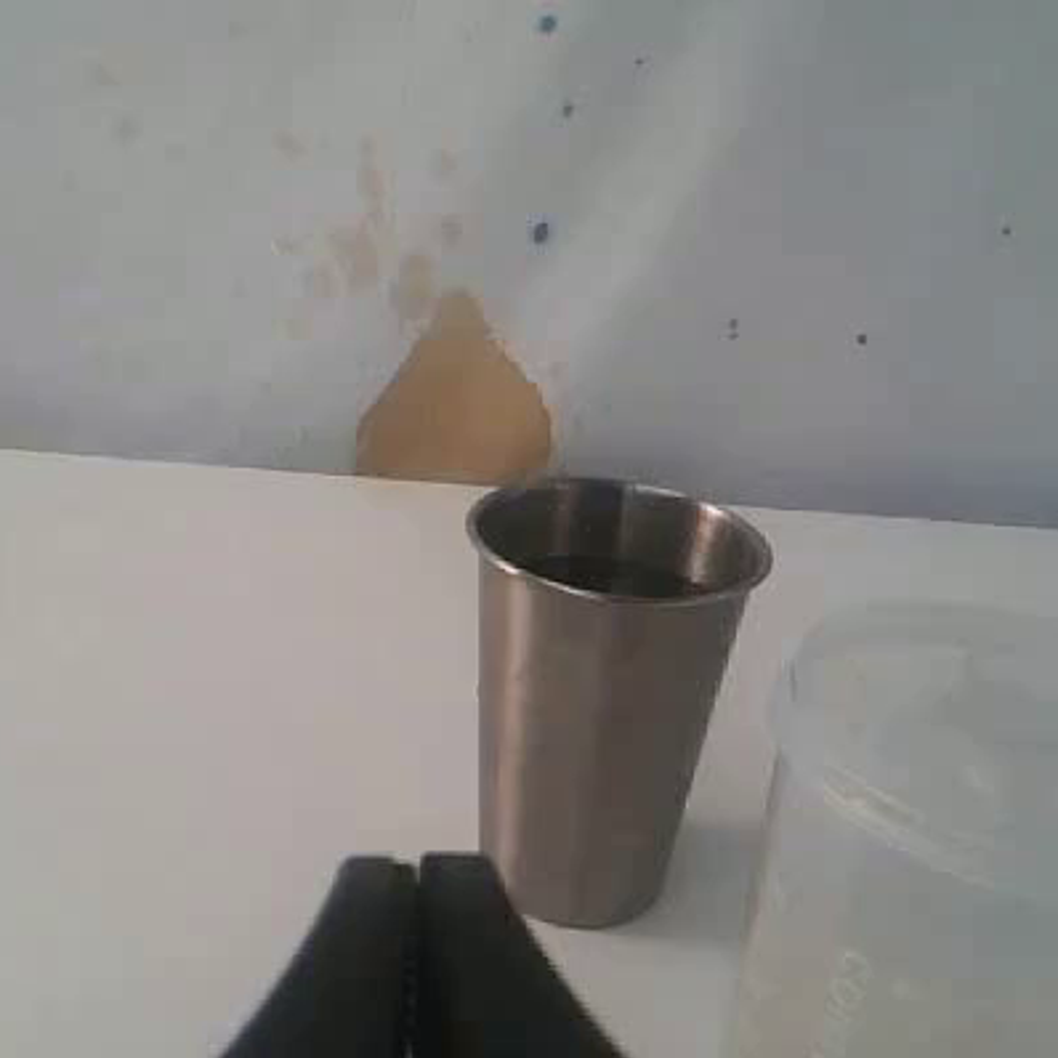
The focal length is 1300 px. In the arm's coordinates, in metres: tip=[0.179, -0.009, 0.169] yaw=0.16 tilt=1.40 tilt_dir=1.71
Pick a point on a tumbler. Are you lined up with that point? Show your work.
Tumbler: at (610, 700)
Spot straight below the gripper: below the picture
Gap right in the picture ≈ 0.069 m
Gap up in the picture ≈ 0.209 m
Picture right, in the arm's axes = (cos(yaw), sin(yaw)) = (cos(0.16), sin(0.16)) = (0.987, 0.159)
Picture up, in the arm's axes = (-sin(yaw), cos(yaw)) = (-0.159, 0.987)
Move = gap right × picture right + gap up × picture up = 0.069 × (0.987, 0.159) + 0.209 × (-0.159, 0.987) = (0.035, 0.217) m
New position = tip + move = (0.179, -0.009) + (0.035, 0.217) = (0.214, 0.208) m
Length of the move = √(0.035² + 0.217²) = 0.220 m
Lined up (within 0.02 m)? 0.220 ≥ 0.02, so no
